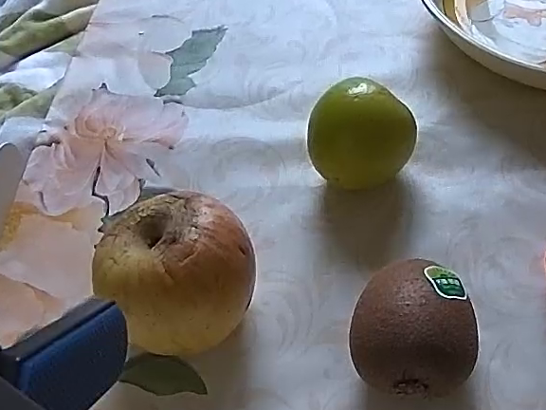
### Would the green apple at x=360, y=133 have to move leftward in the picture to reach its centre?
yes

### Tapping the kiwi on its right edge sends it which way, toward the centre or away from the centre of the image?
toward the centre

